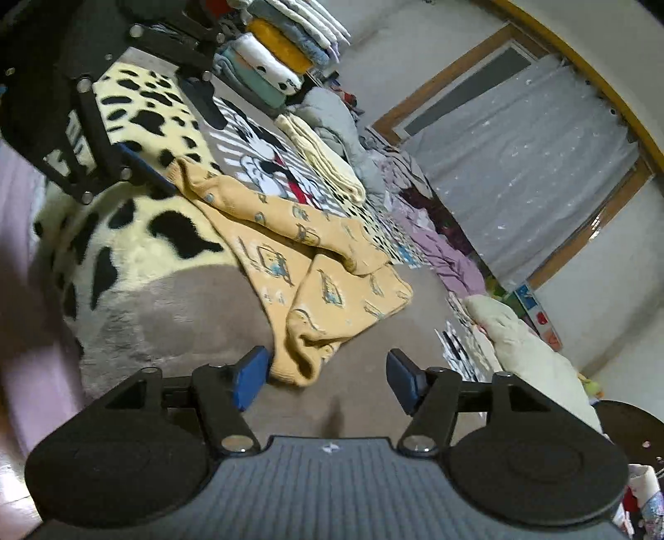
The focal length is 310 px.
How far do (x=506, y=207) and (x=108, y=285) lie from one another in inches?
77.16

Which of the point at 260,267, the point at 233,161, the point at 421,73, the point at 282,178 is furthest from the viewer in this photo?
the point at 421,73

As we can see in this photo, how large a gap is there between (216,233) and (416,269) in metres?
0.77

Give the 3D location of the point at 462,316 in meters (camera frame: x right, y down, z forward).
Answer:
(0.558, 0.147, 1.181)

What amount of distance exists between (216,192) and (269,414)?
0.15 metres

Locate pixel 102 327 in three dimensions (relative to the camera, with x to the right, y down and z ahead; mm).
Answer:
(-121, 25, 134)

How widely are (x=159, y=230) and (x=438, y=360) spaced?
398mm

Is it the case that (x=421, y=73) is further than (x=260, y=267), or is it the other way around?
(x=421, y=73)

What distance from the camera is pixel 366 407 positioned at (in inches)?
7.86

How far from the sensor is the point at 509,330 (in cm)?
103.4

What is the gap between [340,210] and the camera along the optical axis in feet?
1.72

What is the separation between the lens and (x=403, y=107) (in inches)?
75.34

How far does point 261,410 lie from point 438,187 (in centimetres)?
190.5

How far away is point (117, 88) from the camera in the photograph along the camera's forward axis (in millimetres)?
200

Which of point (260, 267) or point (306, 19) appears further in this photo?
point (306, 19)

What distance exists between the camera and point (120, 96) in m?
0.20

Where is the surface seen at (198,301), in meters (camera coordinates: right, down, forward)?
(-0.067, 0.011, 0.151)

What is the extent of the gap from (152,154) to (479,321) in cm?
125.9

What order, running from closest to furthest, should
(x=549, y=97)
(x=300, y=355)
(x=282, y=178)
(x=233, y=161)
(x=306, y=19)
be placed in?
(x=300, y=355) → (x=233, y=161) → (x=282, y=178) → (x=306, y=19) → (x=549, y=97)

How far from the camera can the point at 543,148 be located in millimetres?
1480

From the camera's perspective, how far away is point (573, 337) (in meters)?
1.51

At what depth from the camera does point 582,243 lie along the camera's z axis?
1.46m

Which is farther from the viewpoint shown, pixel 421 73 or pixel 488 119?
pixel 421 73
